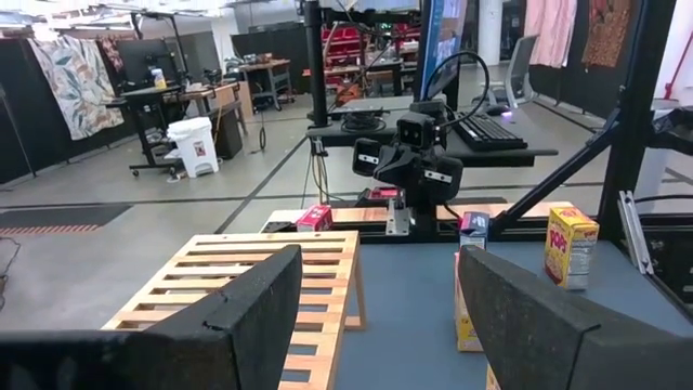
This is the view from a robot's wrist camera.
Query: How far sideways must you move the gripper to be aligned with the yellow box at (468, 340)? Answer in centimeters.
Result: right by 15.3 centimeters
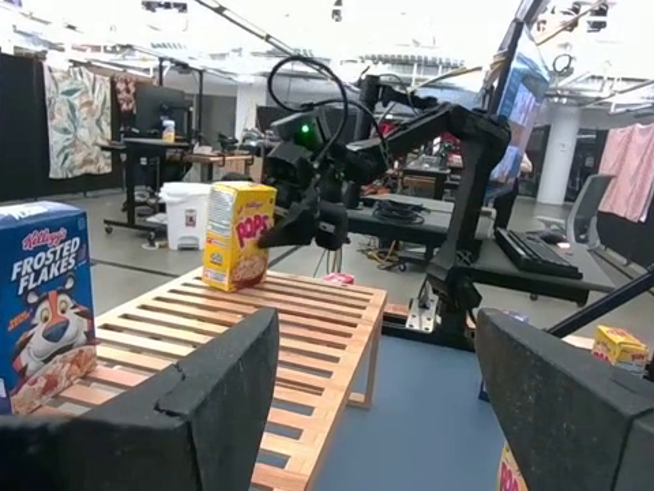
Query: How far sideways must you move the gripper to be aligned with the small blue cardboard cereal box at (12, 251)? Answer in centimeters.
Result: left by 20.0 centimeters
